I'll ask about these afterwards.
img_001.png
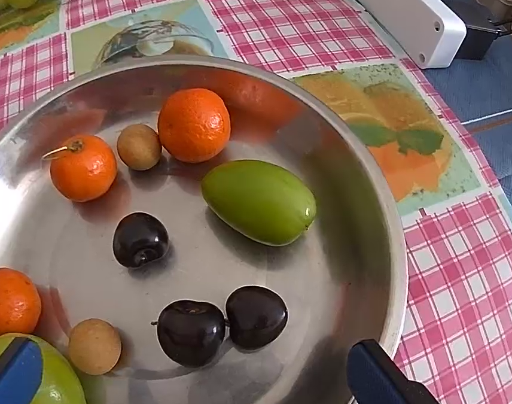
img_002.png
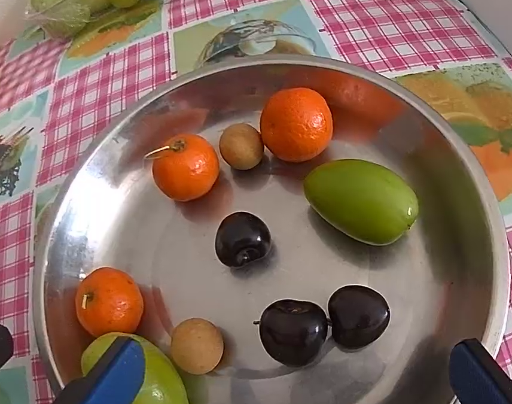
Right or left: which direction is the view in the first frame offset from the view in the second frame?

right

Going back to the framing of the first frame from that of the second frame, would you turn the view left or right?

right

